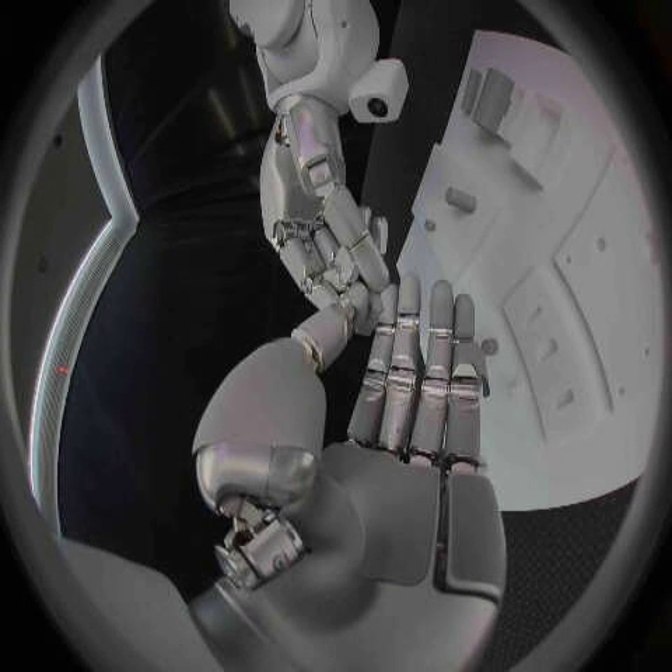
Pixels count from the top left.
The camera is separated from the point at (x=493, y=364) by 16.5 centimetres.
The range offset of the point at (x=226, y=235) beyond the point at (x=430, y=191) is 73.9 centimetres.
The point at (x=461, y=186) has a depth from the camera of 17.4 centimetres.
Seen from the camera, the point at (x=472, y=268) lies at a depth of 18.9 centimetres.
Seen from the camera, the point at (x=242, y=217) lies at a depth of 104.4 centimetres.
